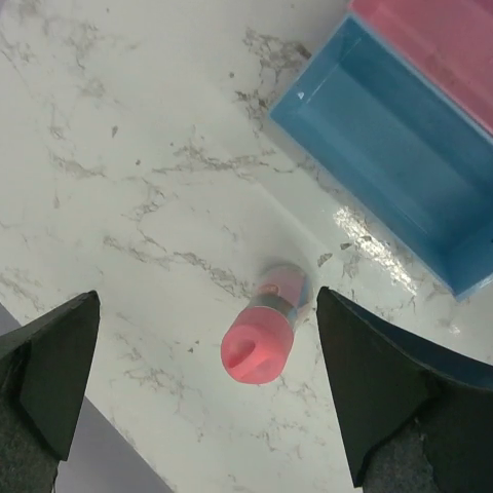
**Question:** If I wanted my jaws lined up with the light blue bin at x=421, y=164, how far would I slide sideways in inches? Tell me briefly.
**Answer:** 6.1 inches right or so.

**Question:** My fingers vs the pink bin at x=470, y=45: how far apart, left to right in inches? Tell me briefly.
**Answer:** Best guess: 6.8 inches right.

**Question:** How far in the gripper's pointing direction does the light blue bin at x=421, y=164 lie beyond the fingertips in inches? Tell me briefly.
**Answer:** 6.0 inches or so.

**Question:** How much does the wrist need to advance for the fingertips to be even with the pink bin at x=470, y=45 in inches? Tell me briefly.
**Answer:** Roughly 7.4 inches ahead of the tips.

